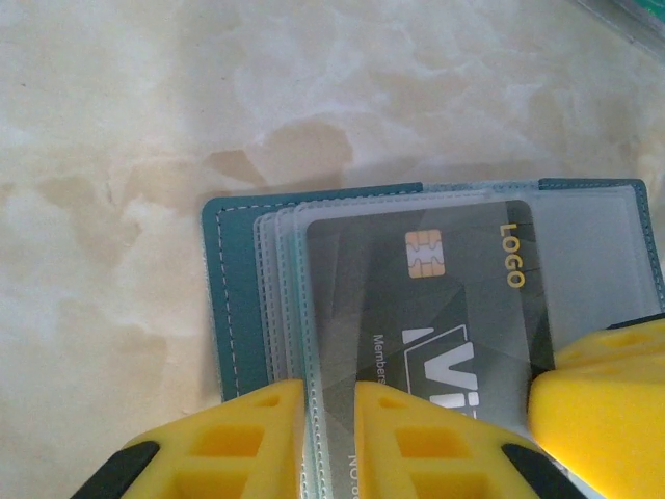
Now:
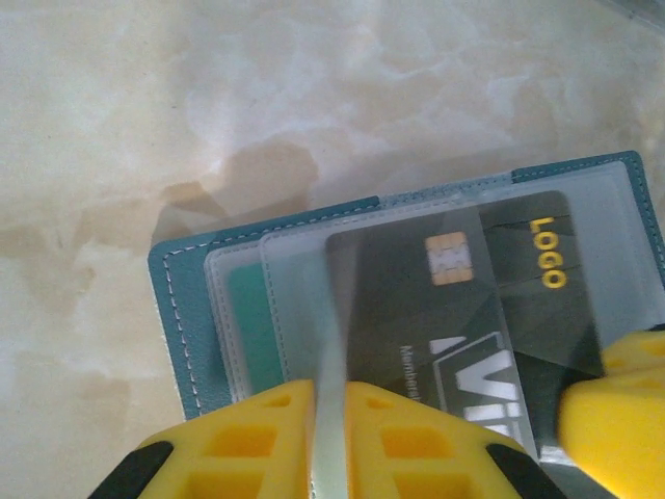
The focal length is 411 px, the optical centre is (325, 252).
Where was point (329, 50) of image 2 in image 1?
[367, 42]
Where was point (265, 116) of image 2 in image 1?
[307, 96]
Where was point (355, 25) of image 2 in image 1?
[391, 22]
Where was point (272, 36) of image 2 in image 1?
[316, 23]
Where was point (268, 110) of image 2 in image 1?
[310, 91]
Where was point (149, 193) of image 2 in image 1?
[196, 157]
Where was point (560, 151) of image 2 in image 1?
[569, 157]
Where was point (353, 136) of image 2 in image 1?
[386, 124]
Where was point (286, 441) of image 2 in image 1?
on the gripper
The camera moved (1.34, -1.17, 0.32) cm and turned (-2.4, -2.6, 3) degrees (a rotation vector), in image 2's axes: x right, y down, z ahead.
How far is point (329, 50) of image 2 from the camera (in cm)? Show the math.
In image 1: (367, 42)
Lens distortion: small
Corrected for the turn = (367, 42) rotated by (2.4, 2.6, -3) degrees = (375, 16)
Shift in x = 375 − 329 = 46 px
Pixels from centre = 375 − 325 = 50 px
Depth = (focal length × move right − pixels from centre × move ahead) / shift = (411 × 1.34 − 50 × 0.32) / 46 = (550.74 − 16) / 46 = 534.74 / 46 = 11.6 cm
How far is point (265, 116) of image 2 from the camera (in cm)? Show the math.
In image 1: (307, 96)
Lens distortion: small
Corrected for the turn = (307, 96) rotated by (2.4, 2.6, -3) degrees = (317, 77)
Shift in x = 317 − 265 = 52 px
Pixels from centre = 317 − 325 = -8 px
Depth = (focal length × move right − pixels from centre × move ahead) / shift = (411 × 1.34 − (-8) × 0.32) / 52 = (550.74 − (-2.56)) / 52 = 553.3 / 52 = 10.6 cm
